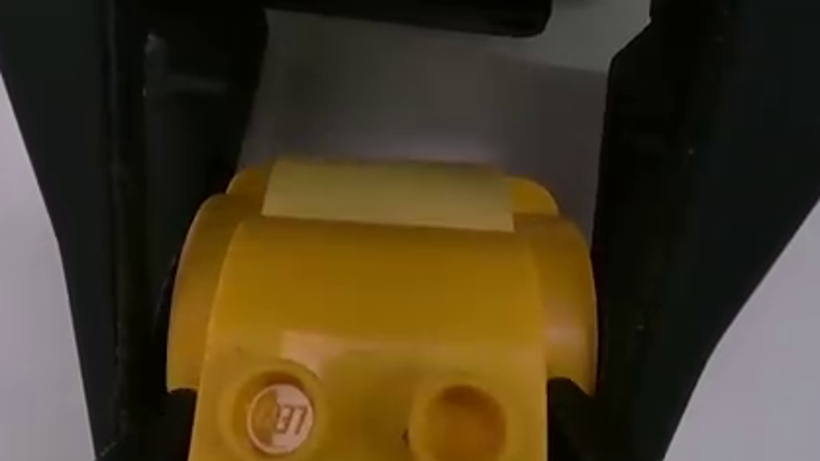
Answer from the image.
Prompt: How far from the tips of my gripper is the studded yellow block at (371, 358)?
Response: 2.4 centimetres.

